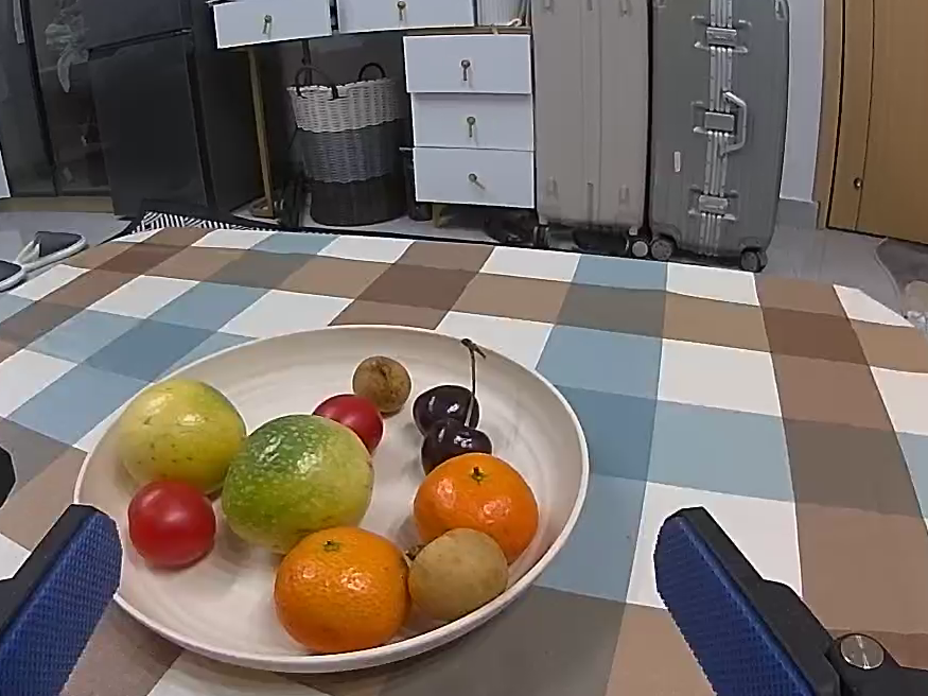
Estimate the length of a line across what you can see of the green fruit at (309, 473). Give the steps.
True size ~ 5.9 cm
Edge pixels: (223, 507), (366, 452)
Size in the image = sqrt((366 - 223)**2 + (507 - 452)**2) = 153 px
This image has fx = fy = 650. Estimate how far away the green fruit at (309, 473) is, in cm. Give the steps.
Distance from the camera = focal length * true size / size in the image = 650 * 5.9 / 153 = 25.1 cm
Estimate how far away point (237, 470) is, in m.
0.24
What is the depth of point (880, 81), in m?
1.71
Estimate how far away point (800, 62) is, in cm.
179.4
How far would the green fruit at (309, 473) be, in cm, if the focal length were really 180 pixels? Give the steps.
Distance from the camera = focal length * true size / size in the image = 180 * 5.9 / 153 = 6.9 cm
